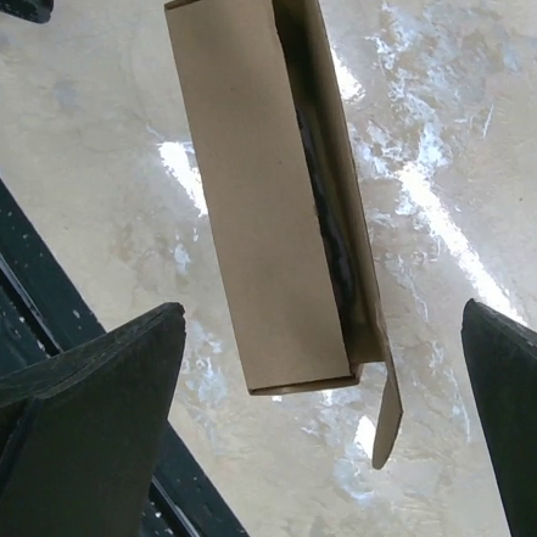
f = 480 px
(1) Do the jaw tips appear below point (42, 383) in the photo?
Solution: No.
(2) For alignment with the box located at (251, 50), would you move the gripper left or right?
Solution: Left, that's it.
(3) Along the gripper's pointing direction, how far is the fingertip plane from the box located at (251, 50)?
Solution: Around 0.116 meters to go.
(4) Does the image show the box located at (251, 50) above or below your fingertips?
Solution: In the image, the box located at (251, 50) is above the fingertips.
